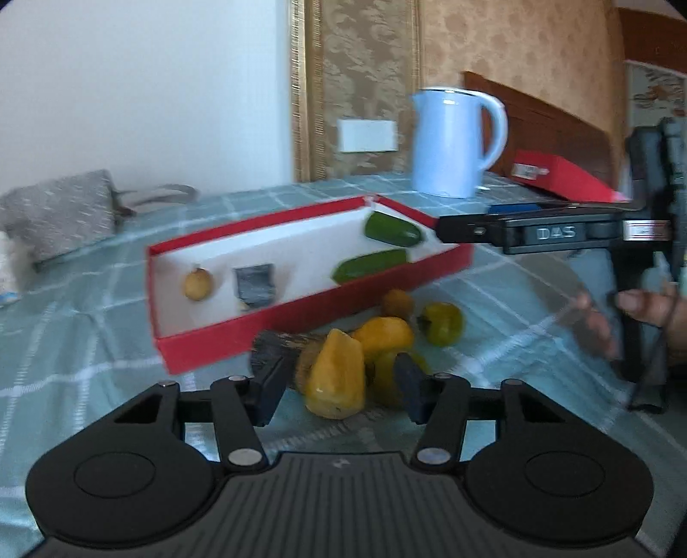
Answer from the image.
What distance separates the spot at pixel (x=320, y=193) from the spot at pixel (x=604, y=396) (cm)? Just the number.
57.2
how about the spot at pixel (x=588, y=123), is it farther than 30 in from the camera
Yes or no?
yes
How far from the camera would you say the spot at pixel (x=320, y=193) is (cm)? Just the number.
61.7
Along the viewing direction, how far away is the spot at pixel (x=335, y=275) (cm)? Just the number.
28.6
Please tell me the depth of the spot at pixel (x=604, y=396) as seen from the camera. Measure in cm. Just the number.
16.6
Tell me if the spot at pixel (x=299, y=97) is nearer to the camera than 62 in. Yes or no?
yes
